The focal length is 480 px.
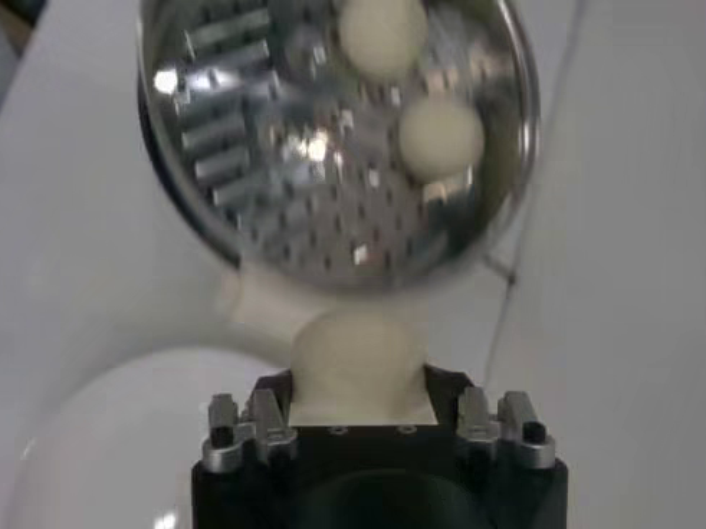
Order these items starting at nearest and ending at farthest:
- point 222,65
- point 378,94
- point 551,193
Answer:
point 222,65, point 378,94, point 551,193

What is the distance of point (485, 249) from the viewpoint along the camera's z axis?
1.204ft

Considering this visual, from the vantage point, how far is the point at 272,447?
0.478 feet

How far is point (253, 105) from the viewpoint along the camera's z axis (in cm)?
36.2

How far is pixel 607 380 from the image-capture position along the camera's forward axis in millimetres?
461

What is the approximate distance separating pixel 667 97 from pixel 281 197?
1.544 feet

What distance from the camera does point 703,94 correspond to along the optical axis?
0.509 meters

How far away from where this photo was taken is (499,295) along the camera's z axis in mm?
620

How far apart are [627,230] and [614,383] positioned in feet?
0.558

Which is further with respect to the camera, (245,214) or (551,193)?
(551,193)

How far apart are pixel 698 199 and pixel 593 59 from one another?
294 mm

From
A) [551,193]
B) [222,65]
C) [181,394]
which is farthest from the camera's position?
[551,193]

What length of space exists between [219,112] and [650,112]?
19.54 inches

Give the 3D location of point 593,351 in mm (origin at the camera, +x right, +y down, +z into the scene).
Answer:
(245, 89, 486)

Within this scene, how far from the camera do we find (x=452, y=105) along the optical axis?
0.399 m

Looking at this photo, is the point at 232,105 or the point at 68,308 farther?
the point at 68,308

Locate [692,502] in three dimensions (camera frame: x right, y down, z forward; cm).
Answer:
(26.1, 18.3, 36.4)

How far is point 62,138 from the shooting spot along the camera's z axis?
0.442 metres

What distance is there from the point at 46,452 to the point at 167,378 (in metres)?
0.118

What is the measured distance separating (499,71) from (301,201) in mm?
197

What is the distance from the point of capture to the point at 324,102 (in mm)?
384

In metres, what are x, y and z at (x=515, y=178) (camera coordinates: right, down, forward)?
(0.129, -0.068, 0.381)

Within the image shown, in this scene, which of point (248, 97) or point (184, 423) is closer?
point (248, 97)
